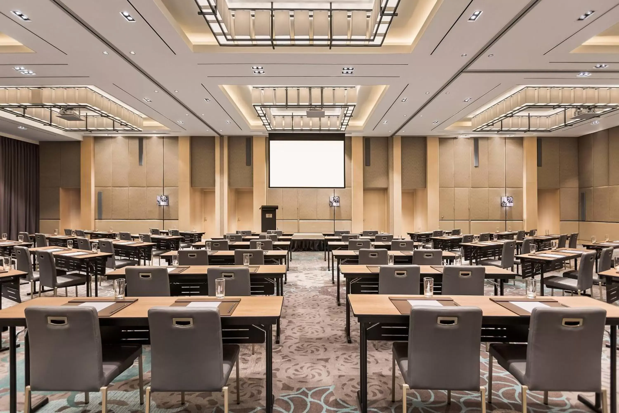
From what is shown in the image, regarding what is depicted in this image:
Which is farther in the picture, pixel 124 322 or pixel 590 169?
pixel 590 169

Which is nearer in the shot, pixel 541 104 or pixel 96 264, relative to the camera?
pixel 96 264

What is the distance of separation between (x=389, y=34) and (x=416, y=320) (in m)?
6.39

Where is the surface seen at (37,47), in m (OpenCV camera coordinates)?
(-5.07, -2.96, 6.37)

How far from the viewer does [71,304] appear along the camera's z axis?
2623 millimetres

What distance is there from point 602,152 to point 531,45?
10265 mm

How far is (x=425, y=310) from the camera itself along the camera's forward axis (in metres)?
2.04

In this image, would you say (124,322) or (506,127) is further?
(506,127)

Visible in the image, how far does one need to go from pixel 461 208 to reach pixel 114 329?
14.7 meters

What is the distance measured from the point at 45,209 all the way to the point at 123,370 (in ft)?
52.7

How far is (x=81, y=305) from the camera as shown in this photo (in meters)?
2.57

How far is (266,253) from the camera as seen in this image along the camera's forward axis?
18.6ft

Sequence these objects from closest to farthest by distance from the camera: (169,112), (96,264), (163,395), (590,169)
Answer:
1. (163,395)
2. (96,264)
3. (169,112)
4. (590,169)

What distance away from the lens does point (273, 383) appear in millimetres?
3068

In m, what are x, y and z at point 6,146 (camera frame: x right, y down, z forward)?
(-11.51, -2.29, 13.02)

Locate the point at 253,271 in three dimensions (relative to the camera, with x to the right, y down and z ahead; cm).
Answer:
(-66, 77, 405)

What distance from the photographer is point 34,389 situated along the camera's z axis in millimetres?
2076

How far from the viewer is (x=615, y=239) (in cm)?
1277

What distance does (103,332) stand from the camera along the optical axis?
2768mm

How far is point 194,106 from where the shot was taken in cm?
1029

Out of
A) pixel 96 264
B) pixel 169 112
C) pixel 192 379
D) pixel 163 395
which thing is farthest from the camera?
pixel 169 112

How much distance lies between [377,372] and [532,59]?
7.08 metres

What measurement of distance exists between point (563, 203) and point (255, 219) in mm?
13294
